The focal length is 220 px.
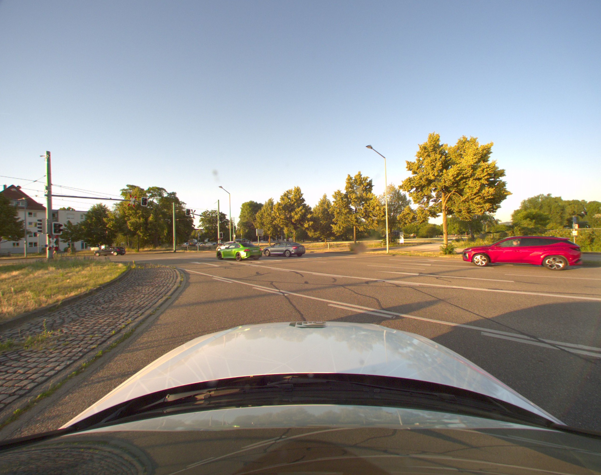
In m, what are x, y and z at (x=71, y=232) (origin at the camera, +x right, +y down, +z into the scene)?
(-39.42, -0.65, 38.06)

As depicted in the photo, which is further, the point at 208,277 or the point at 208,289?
the point at 208,277

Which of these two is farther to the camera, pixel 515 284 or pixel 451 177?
pixel 451 177

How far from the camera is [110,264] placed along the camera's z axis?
1369 centimetres

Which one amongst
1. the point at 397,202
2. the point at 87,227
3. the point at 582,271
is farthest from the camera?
the point at 87,227

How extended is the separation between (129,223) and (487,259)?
152ft

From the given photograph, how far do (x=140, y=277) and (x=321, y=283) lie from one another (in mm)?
7523

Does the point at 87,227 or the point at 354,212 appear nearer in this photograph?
the point at 354,212

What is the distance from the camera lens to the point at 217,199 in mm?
37741

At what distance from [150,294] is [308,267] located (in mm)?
7560

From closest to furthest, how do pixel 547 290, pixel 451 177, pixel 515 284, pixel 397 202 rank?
1. pixel 547 290
2. pixel 515 284
3. pixel 451 177
4. pixel 397 202

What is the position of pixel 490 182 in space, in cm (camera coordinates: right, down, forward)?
(1474, -421, 1782)

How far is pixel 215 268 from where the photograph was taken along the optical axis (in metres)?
12.8

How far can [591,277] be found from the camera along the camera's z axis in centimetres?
853

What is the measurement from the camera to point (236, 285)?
7.58m

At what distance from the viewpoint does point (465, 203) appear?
17.1m

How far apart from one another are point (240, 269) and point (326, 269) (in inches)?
178

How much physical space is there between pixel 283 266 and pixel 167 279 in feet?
20.3

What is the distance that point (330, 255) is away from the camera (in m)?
22.2

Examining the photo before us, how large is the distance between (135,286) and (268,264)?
7706 millimetres

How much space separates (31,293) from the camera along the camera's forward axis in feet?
19.2

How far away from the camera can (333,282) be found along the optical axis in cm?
790

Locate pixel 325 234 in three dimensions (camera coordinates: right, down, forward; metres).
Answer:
(3.50, -0.28, 38.24)
